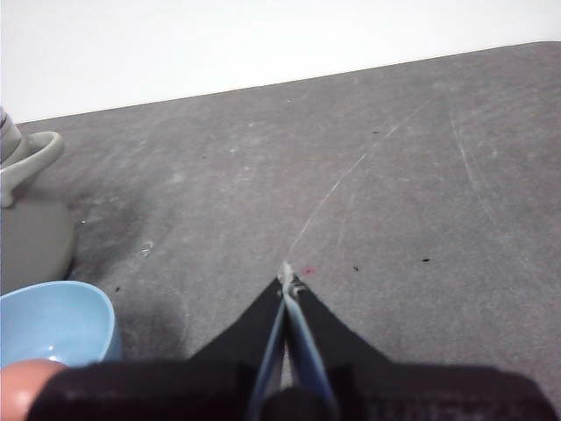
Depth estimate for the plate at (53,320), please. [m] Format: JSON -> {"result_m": 0.26}
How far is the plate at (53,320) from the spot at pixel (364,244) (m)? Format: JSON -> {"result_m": 0.23}
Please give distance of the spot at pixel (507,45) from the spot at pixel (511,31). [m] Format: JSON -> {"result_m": 0.02}
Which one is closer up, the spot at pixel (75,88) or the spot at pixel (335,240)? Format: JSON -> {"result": "spot at pixel (335,240)"}
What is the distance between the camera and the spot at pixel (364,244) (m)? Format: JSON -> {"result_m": 0.33}
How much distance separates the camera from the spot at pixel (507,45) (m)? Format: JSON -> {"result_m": 0.69}
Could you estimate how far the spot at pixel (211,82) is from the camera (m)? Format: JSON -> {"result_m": 0.74}
